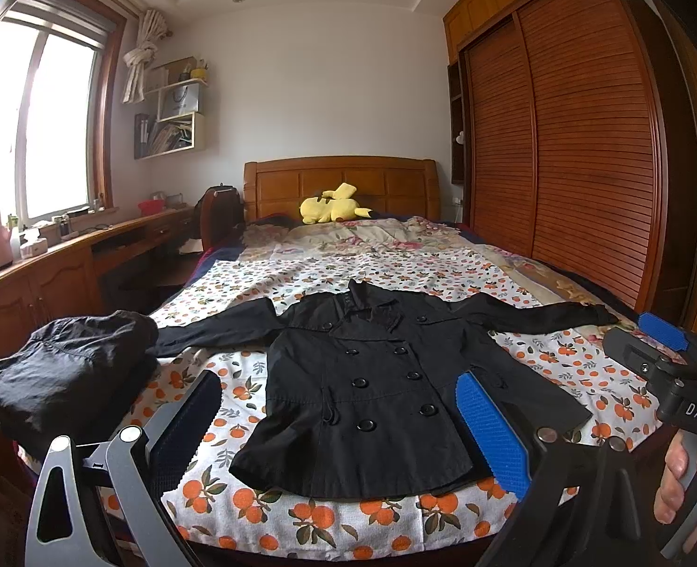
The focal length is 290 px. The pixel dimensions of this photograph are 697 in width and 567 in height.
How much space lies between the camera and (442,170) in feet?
7.18

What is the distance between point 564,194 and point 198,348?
1401mm

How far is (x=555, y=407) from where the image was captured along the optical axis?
0.34 meters

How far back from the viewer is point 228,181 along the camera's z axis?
80.90 inches

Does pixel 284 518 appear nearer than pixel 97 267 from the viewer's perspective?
Yes

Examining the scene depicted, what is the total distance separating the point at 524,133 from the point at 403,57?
1.40 m

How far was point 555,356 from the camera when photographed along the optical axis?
0.51 m

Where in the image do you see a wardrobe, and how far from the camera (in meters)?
(566,140), 0.837 meters

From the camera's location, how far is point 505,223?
1437 mm

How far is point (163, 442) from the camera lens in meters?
0.06

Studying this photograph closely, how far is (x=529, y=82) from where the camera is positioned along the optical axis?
0.95m

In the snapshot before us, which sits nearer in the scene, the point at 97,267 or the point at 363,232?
the point at 97,267

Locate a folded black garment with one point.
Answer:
[64, 370]

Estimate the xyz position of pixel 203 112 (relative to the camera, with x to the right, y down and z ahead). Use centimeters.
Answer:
(-115.6, -140.4, 183.1)

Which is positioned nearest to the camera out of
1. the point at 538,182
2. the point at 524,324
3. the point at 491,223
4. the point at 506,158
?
the point at 524,324

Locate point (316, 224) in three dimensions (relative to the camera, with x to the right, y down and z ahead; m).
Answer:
(-0.206, -0.382, 1.848)

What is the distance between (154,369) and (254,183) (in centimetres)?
183.3

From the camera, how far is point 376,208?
6.895 feet

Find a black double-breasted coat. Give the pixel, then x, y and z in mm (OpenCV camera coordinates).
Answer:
(364, 389), at (28, 176, 460)

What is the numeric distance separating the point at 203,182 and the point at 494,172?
6.948ft

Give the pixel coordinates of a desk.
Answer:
[59,267]

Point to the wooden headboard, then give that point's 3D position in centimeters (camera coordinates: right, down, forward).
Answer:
(372, 177), at (18.4, -79.7, 208.0)

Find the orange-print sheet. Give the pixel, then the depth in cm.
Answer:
(332, 521), 23.1 cm
